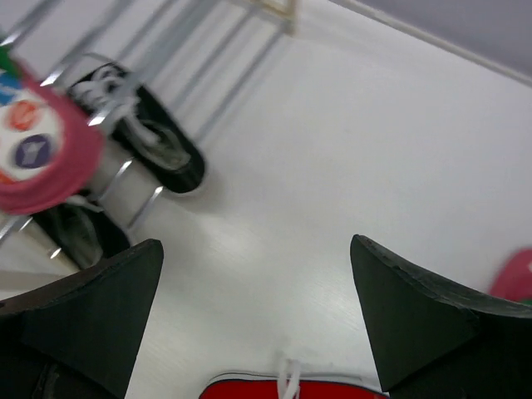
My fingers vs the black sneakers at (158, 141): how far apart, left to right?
12.2cm left

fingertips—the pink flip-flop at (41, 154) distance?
16.8cm

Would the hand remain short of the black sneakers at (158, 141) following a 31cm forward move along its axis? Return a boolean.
False

